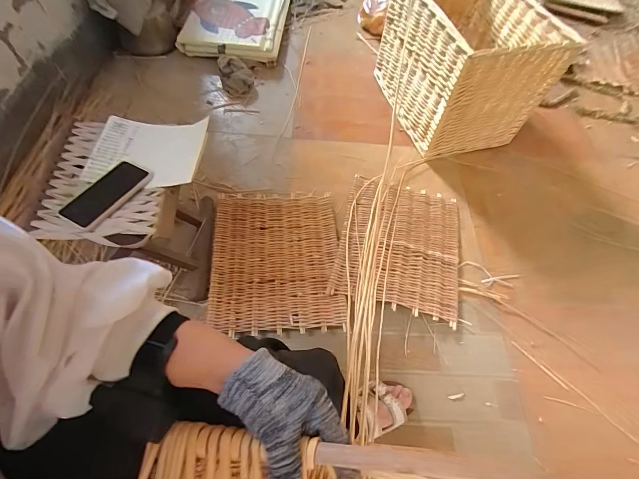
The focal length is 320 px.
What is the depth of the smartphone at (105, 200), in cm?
61.7
